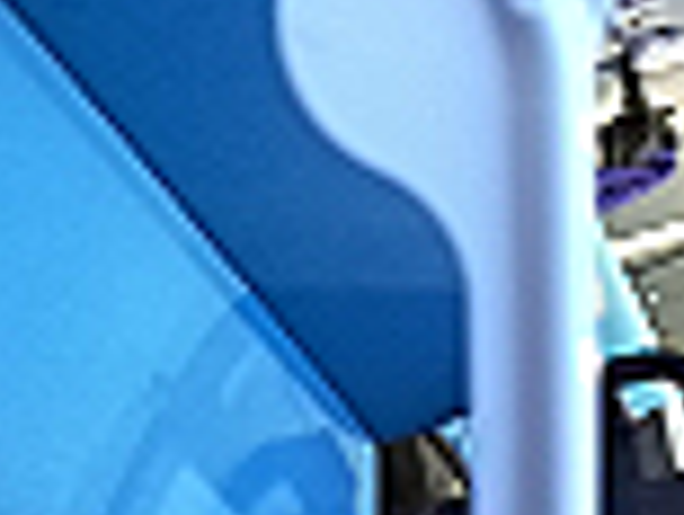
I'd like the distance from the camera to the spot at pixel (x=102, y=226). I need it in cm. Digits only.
75.4
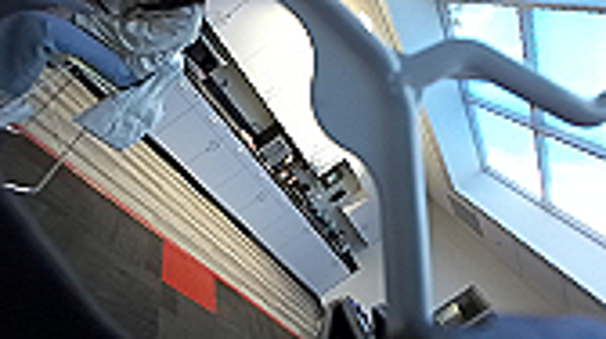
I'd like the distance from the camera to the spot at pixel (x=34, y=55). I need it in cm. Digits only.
145.1
